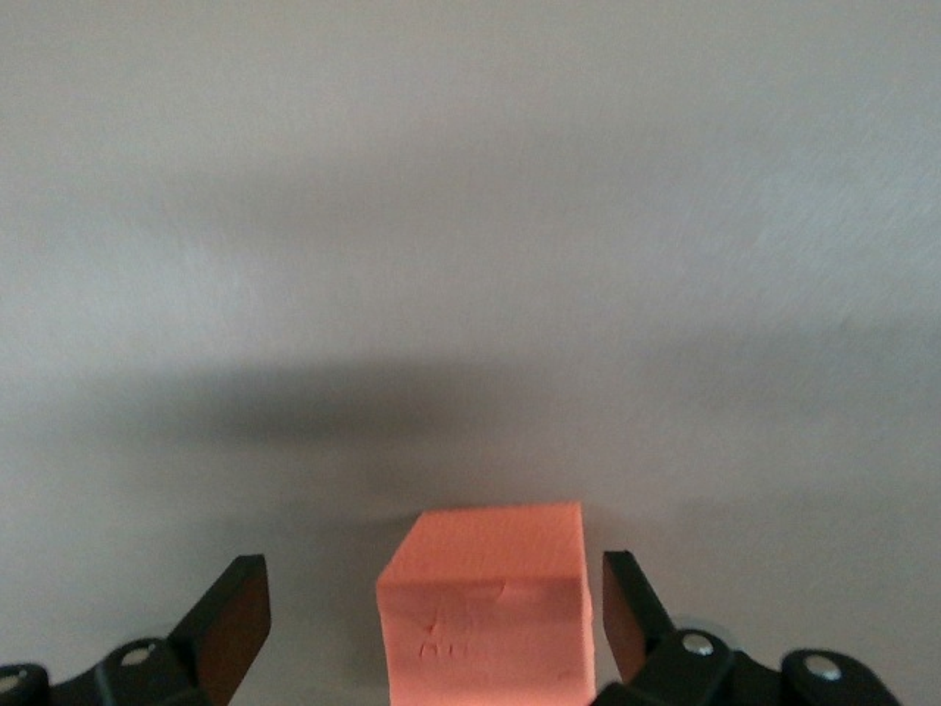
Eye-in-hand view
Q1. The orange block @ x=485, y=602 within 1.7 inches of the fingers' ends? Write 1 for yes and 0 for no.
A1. 1

